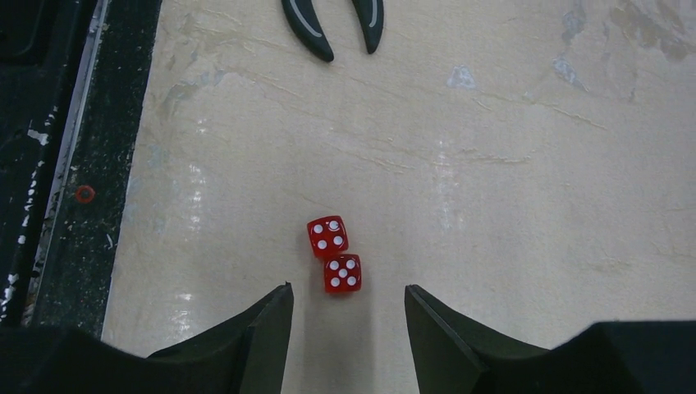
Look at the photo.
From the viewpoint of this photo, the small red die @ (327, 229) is 7in away.
